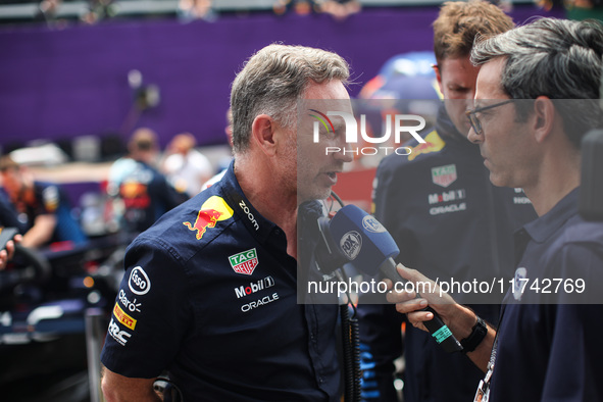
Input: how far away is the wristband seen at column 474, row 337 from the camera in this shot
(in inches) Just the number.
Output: 53.2
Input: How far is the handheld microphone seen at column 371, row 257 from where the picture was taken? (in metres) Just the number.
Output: 1.308
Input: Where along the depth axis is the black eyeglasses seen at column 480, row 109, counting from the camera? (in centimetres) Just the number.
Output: 122.0
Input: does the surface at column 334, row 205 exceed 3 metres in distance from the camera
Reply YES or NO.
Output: NO
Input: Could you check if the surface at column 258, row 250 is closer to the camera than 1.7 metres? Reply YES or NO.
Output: YES
